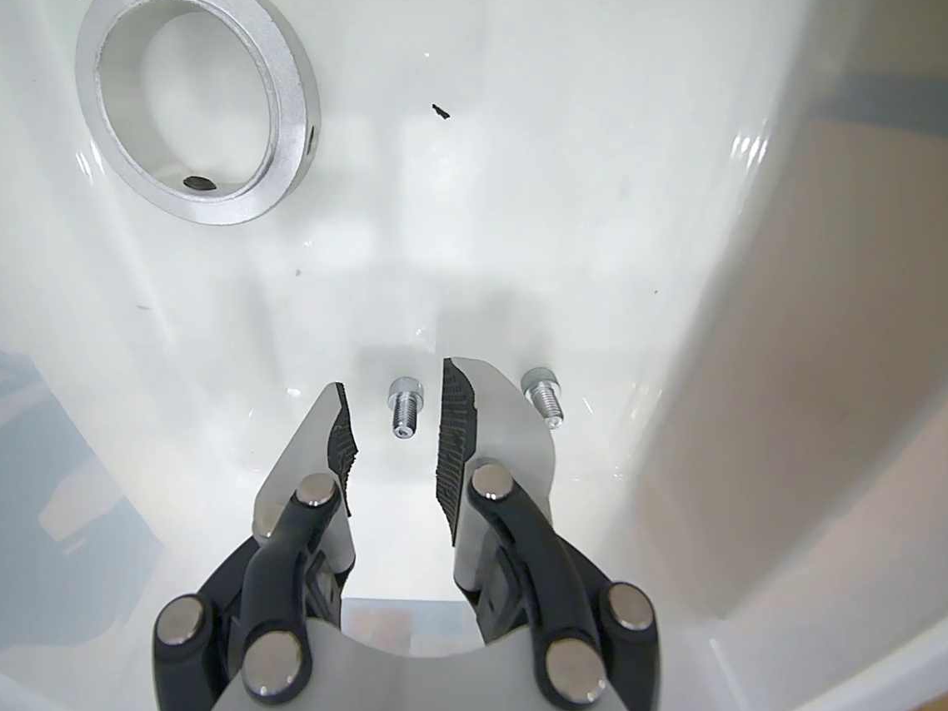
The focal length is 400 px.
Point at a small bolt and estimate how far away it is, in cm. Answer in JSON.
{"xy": [401, 406], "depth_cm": 13.7}
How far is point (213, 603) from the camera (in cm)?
7.1
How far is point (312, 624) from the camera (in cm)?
6.4
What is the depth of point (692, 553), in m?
0.133
